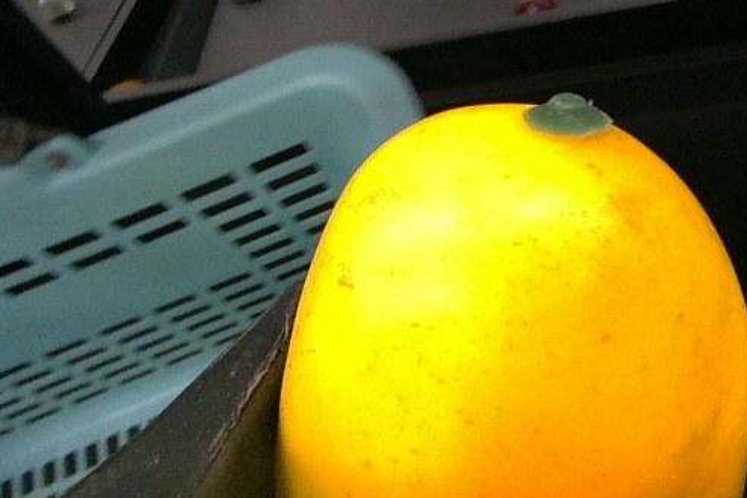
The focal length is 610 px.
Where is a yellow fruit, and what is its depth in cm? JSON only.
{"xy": [521, 342], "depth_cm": 6.1}
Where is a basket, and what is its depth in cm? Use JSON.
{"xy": [131, 248], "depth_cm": 25.8}
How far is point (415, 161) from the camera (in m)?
0.07
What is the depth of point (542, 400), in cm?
6.0
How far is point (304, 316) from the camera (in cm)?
7.5
